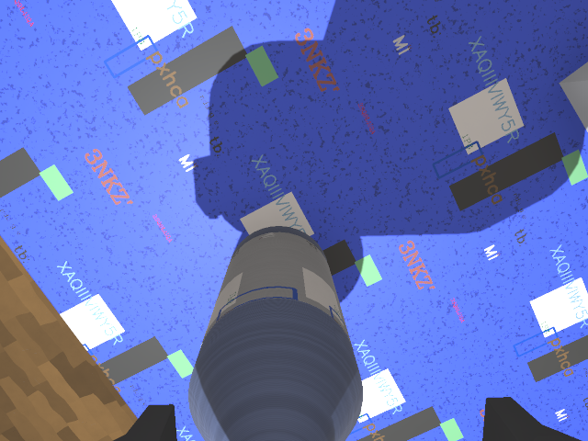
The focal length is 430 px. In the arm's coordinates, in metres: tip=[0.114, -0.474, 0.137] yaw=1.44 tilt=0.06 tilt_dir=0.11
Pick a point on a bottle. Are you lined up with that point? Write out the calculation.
Bottle: at (277, 348)
Spot straight below the gripper: (319, 351)
Offset right in the image: about -0.015 m
Offset up in the image: about 0.003 m
Image right, in the arm's axes = (cos(yaw), sin(yaw)) = (cos(1.44), sin(1.44)) = (0.130, 0.991)
Image up, in the arm's axes = (-sin(yaw), cos(yaw)) = (-0.991, 0.130)
Move = offset right * image right + offset up * image up = -0.015 * (0.130, 0.991) + 0.003 * (-0.991, 0.130) = (-0.005, -0.014) m
New position = tip + move = (0.114, -0.474) + (-0.005, -0.014) = (0.109, -0.488) m
Length of the move = sqrt((-0.005)^2 + (-0.014)^2) = 0.015 m
Lined up (within 0.02 m)? 0.015 < 0.02, so yes
